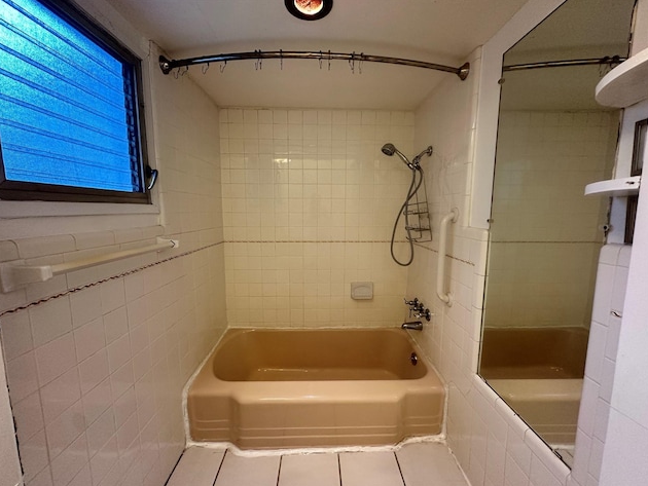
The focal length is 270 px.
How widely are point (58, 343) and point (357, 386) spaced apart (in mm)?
1351

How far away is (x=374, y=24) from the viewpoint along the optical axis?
1121 millimetres

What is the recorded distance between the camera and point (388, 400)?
1502 millimetres

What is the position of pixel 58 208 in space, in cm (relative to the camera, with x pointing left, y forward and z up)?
(78, 78, 10)

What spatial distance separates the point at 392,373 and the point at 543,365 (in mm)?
1129

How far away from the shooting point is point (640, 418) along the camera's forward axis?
463mm

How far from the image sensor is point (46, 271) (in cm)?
64

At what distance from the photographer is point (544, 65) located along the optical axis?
3.75 ft

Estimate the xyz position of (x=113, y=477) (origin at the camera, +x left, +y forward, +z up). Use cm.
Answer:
(78, 99, -86)

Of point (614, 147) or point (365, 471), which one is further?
point (365, 471)

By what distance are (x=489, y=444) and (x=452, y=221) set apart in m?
1.06

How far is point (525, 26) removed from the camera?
105 centimetres

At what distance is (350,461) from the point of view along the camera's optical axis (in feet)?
4.75

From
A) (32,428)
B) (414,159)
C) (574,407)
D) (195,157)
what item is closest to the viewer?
(32,428)

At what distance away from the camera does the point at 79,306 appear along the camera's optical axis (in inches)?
33.4

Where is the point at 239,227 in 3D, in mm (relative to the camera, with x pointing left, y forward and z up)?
(702, 2217, 128)

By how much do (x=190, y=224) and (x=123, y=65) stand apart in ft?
2.62

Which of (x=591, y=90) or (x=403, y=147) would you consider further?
(x=403, y=147)

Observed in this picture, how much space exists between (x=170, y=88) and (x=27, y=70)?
2.32 feet

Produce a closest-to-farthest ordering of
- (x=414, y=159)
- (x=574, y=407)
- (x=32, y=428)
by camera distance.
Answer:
(x=32, y=428) → (x=574, y=407) → (x=414, y=159)

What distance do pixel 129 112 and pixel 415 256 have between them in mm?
1965

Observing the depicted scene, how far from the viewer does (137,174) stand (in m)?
1.21

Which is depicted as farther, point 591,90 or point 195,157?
point 195,157
